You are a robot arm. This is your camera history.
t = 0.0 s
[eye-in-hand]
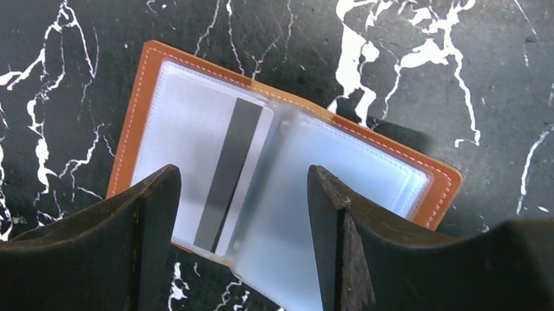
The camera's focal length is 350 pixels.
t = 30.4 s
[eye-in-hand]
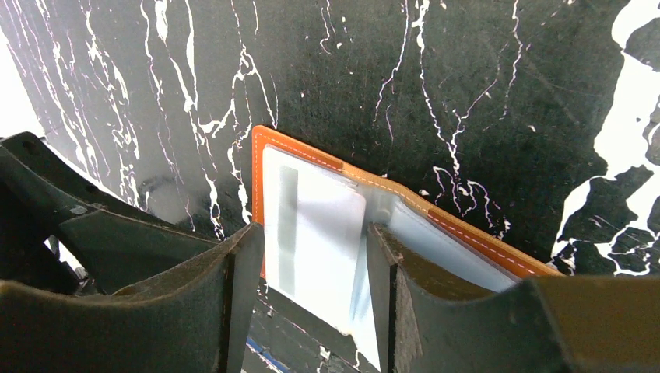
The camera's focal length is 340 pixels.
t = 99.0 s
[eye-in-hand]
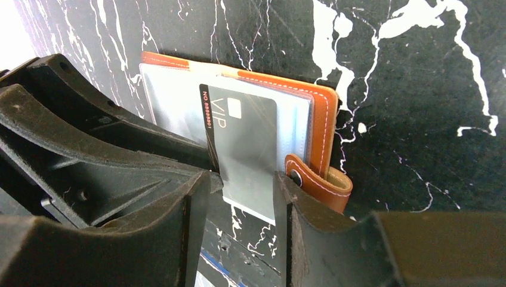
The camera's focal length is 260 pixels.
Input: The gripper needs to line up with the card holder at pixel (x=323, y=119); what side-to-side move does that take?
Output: 40 mm to the right
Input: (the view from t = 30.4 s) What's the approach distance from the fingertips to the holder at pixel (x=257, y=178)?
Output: About 47 mm
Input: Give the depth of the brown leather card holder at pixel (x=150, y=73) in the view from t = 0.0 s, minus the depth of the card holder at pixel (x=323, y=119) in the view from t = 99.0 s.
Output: 57 mm
